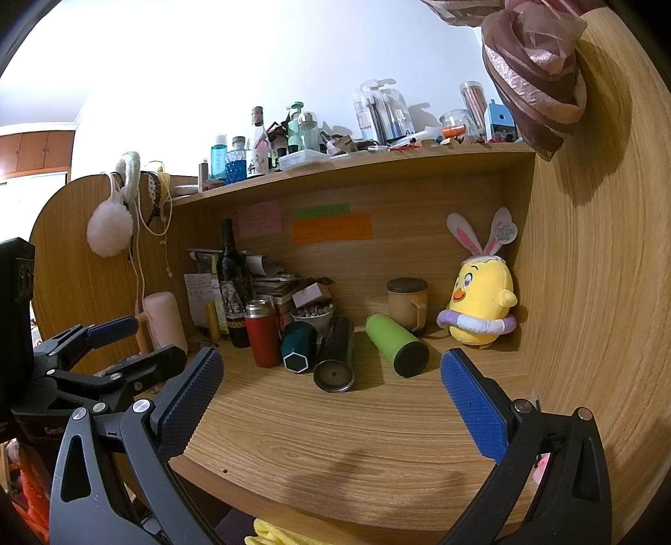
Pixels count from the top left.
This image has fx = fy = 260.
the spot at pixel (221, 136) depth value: 55.4 centimetres
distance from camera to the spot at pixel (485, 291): 40.1 centimetres
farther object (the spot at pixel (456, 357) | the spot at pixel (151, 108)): The spot at pixel (151, 108)
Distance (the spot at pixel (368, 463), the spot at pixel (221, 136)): 73.8 centimetres
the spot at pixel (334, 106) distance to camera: 56.1 centimetres
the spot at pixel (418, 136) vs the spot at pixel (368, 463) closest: The spot at pixel (368, 463)
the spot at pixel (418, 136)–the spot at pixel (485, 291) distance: 28.9 centimetres
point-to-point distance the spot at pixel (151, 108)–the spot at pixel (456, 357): 135.2 centimetres
